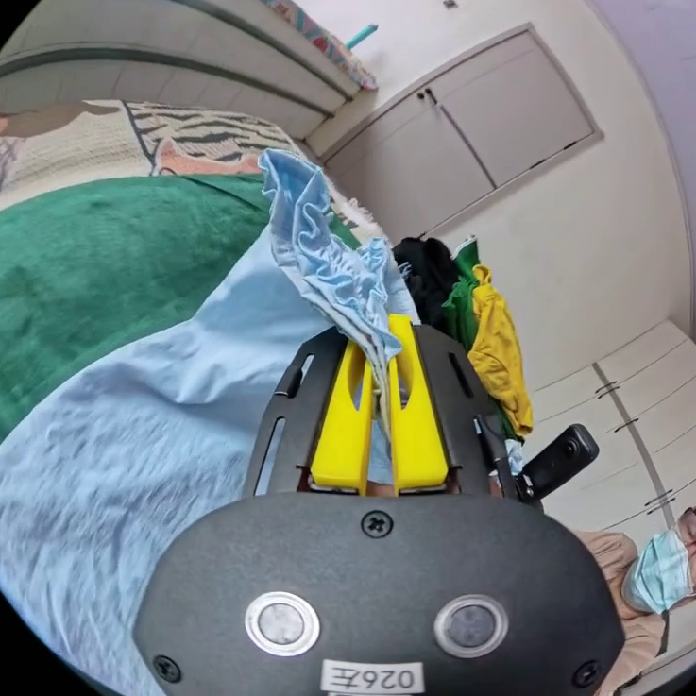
Input: What is the true 3D distance from pixel column 504, row 121 to pixel column 505, row 224? Tell me briefly.
Output: From pixel column 504, row 121 to pixel column 505, row 224 it is 1.20 meters.
Input: What is the true 3D distance from pixel column 174, row 167 to pixel column 396, row 91? Tell me briefly.
Output: From pixel column 174, row 167 to pixel column 396, row 91 it is 2.89 meters.
Input: What is the true 3D distance from pixel column 446, row 303 to pixel column 177, row 218? Tell me briefly.
Output: From pixel column 446, row 303 to pixel column 177, row 218 it is 0.63 meters.
